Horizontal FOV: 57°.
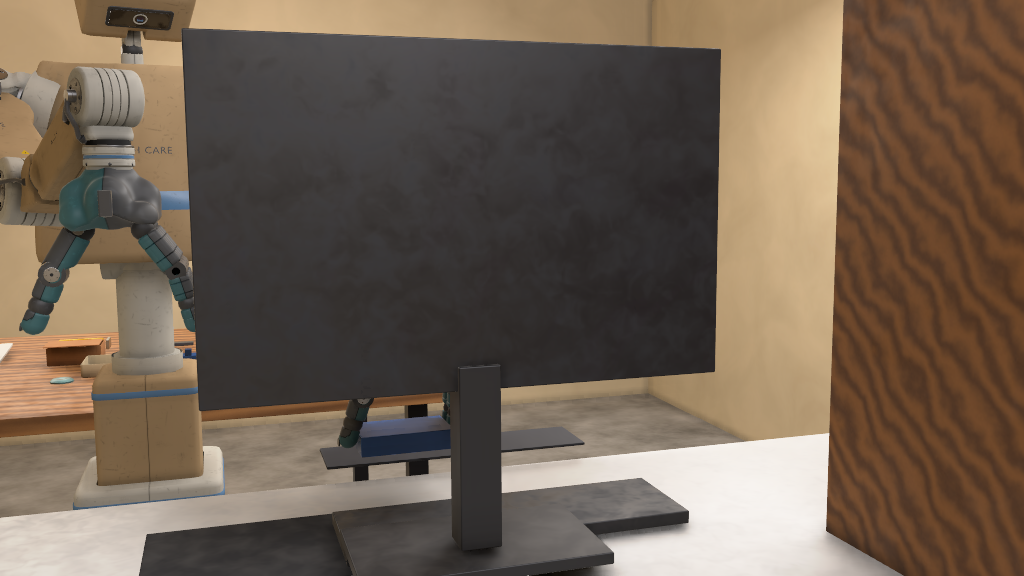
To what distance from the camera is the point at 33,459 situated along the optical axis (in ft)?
13.720

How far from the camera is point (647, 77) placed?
1121mm

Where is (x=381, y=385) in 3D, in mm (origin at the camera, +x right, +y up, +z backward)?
(-147, -110, -1065)

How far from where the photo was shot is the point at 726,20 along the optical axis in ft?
14.446

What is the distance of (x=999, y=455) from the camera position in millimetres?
972

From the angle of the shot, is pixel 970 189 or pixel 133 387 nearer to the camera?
pixel 970 189

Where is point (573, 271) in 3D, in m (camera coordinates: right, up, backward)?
(0.073, 0.020, -1.120)

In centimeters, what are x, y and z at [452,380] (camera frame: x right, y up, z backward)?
(-6.9, -10.7, -108.9)

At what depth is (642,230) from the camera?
1141 mm

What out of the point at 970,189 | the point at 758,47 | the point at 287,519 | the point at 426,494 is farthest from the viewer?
the point at 758,47

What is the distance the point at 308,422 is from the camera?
478.5 centimetres

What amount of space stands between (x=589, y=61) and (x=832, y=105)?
9.404ft

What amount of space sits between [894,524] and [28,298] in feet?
13.819

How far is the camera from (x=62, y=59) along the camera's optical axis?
4.296 meters

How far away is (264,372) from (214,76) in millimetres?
316

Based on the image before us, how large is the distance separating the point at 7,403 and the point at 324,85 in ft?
5.155

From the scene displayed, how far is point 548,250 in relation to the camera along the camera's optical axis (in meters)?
1.107

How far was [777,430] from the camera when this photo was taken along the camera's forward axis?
13.579 feet

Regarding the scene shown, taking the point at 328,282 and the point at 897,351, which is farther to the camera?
the point at 897,351

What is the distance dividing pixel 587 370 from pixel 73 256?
2.112ft

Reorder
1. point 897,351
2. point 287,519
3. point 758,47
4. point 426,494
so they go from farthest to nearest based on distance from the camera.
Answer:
point 758,47
point 426,494
point 287,519
point 897,351

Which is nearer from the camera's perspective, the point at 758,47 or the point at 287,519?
the point at 287,519

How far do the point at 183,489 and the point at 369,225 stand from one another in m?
0.917
